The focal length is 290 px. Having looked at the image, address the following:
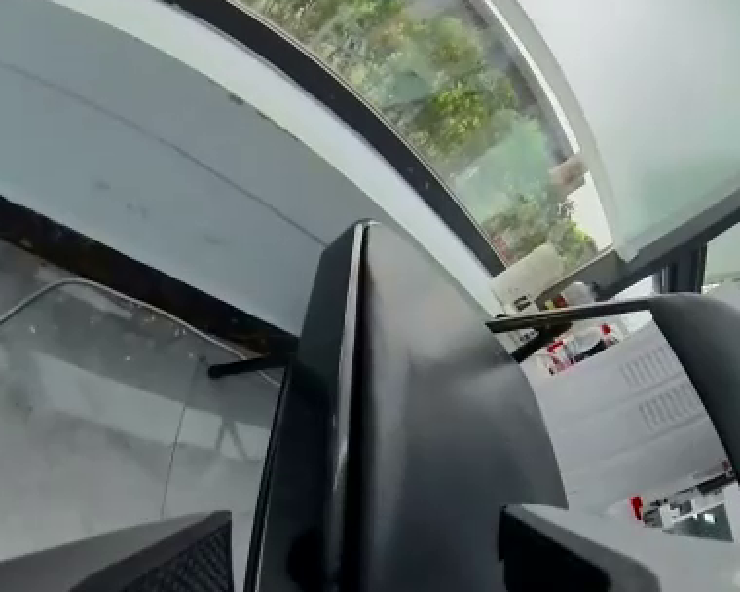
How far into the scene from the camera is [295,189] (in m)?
0.353

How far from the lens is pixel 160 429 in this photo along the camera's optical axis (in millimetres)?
375

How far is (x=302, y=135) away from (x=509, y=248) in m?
0.764

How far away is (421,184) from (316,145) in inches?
14.70

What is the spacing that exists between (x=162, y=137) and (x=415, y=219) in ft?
1.230

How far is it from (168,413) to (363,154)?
1.759 ft

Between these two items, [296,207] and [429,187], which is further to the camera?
[429,187]

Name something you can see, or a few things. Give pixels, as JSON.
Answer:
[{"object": "seat", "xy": [406, 511]}]

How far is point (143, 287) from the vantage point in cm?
39.8

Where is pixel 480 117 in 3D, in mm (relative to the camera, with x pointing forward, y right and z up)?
(662, 257, 436)

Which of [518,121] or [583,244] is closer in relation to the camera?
[518,121]

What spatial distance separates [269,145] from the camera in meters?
0.316

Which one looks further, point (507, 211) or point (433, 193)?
point (507, 211)

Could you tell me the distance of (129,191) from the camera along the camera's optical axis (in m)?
0.314

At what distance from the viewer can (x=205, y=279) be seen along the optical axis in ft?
1.339

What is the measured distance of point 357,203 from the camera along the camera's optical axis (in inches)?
14.72

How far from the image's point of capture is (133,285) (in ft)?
1.288

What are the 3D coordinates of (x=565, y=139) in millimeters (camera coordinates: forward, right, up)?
(652, 481, 416)
